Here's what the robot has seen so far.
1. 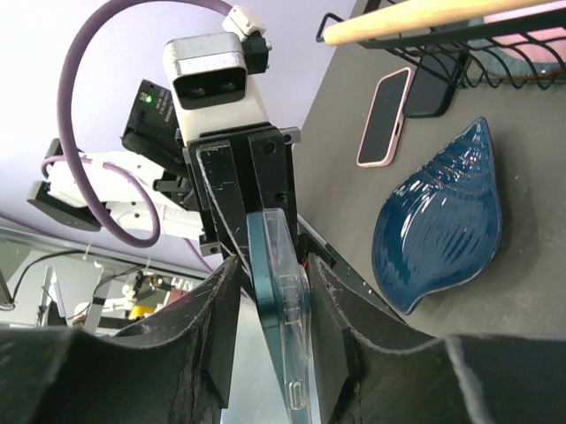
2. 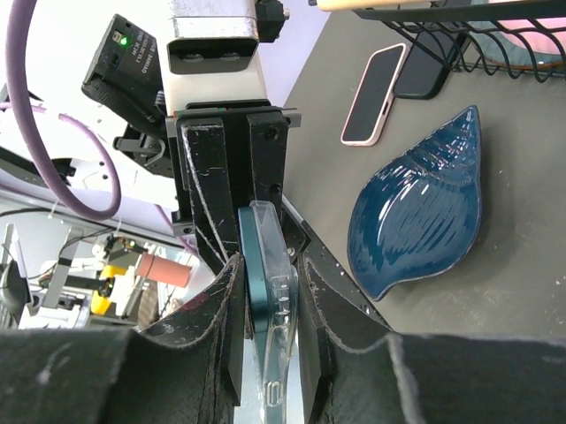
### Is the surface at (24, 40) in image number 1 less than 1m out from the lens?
Yes.

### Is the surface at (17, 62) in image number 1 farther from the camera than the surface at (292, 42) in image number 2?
No.

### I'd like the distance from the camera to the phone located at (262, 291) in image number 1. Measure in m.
0.14

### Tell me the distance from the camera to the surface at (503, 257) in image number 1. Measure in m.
0.32

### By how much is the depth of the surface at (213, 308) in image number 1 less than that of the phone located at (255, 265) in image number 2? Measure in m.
0.04

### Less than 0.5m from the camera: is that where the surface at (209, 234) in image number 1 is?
Yes.

